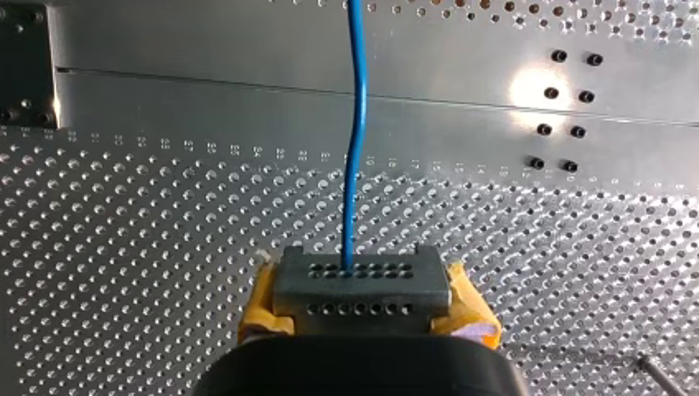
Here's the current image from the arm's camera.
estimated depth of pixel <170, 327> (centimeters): 49.0
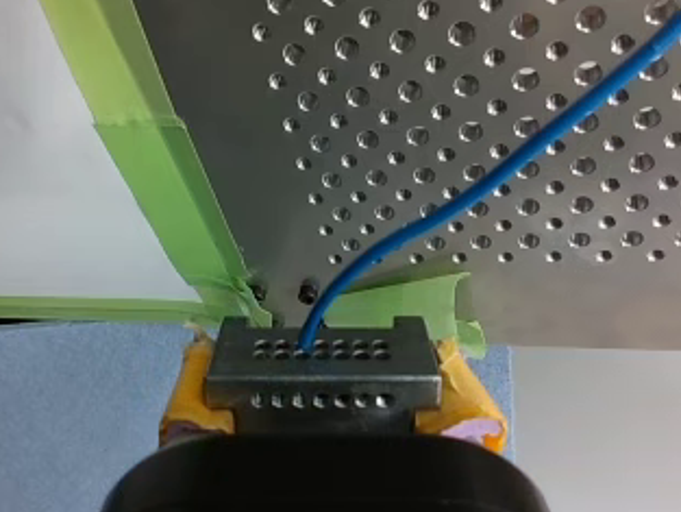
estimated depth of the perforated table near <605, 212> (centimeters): 27.8
